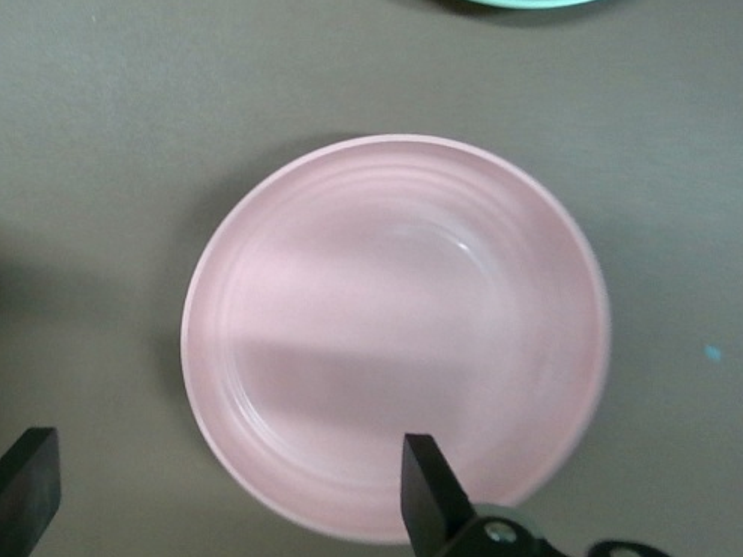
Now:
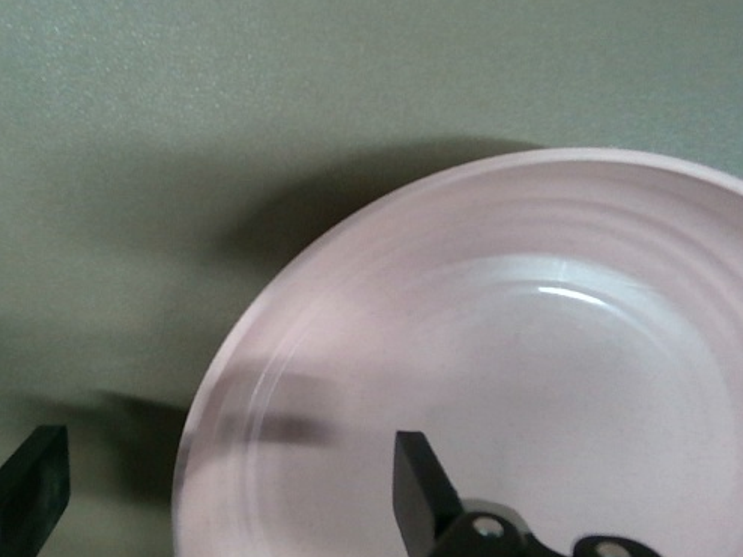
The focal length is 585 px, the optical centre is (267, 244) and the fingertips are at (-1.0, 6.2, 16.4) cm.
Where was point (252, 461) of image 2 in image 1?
[224, 367]
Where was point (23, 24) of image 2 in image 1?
[90, 82]
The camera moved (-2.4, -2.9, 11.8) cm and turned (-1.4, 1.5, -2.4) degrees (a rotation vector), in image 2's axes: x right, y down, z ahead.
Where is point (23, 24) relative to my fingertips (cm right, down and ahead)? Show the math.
Match in image 1: (90, 82)
Lens distortion: small
Without the rotation = (90, 82) rotated by (1.4, -1.5, 2.4) degrees = (79, 57)
Parallax in x = 79 - 23 = 56 px
Pixels from centre = 79 - 267 = -188 px
Depth = (focal length * move right - pixels from centre * move ahead) / parallax = (585 * (-2.4) - (-188) * 11.8) / 56 = (-1404 - (-2218.4)) / 56 = 814.4 / 56 = 14.5 cm
Right of the camera = (x - centre x) * depth / focal length = (23 - 267) * 14.5 / 585 = -6.0 cm
Down from the camera = (y - centre y) * depth / focal length = (24 - 244) * 14.5 / 585 = -5.5 cm
Offset = (right, down, depth) - fingertips = (-6.0, -5.5, 14.5) - (-1.0, 6.2, 16.4) = (-5.0, -11.7, -1.9) cm
Between the fingers? no
